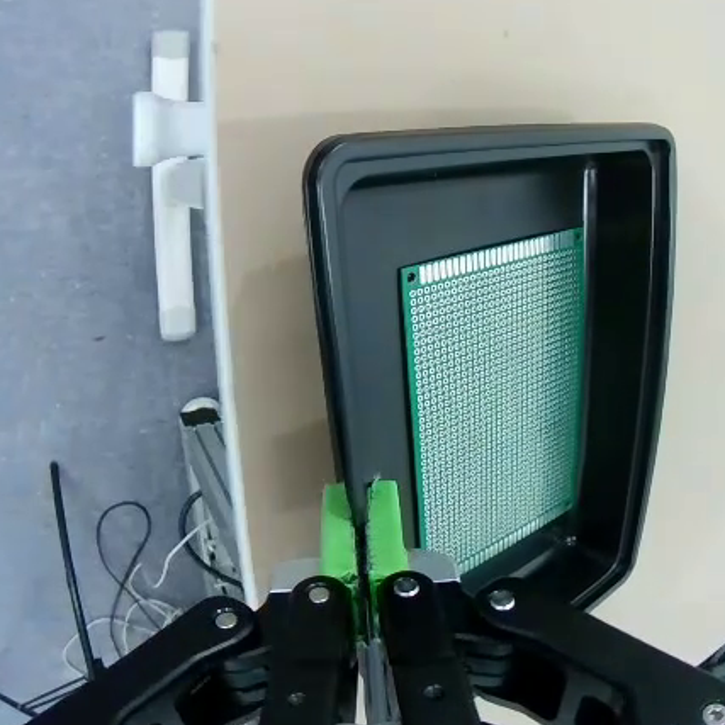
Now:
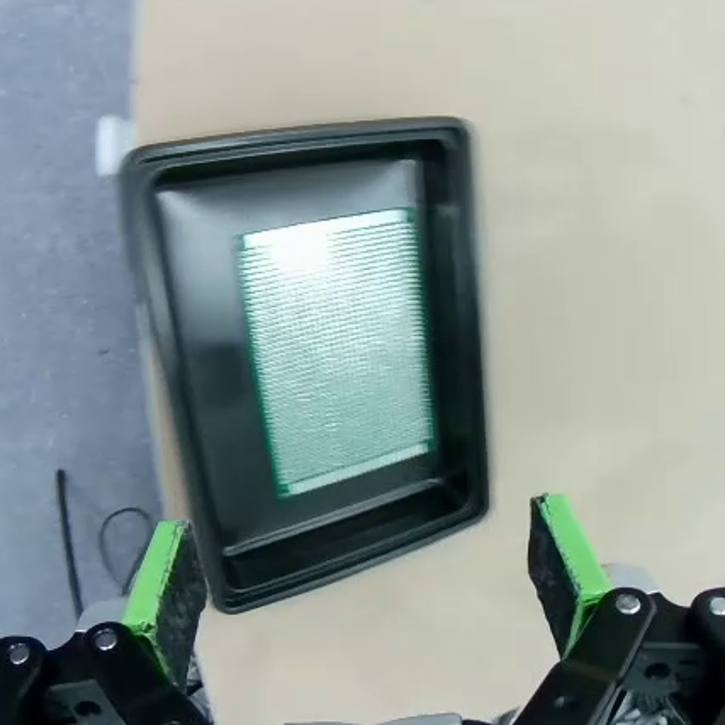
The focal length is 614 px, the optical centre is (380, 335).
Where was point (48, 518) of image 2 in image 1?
[41, 512]
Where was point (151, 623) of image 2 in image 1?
on the gripper
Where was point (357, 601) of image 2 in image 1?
hidden
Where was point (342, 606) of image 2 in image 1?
hidden
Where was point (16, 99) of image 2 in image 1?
[6, 66]
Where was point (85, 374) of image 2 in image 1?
[80, 361]
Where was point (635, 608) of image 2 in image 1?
on the gripper
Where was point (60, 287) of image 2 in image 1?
[53, 269]
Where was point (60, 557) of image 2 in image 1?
[54, 552]
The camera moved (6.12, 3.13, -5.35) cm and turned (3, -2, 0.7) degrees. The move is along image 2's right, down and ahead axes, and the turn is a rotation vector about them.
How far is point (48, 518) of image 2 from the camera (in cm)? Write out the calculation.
Match in image 1: (41, 512)
Lens distortion: too large to triangulate
Estimated depth ≈ 106.2 cm
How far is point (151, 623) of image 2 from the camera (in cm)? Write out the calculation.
Match in image 1: it moves with the camera, so can't triangulate
Estimated depth ≈ 9.9 cm
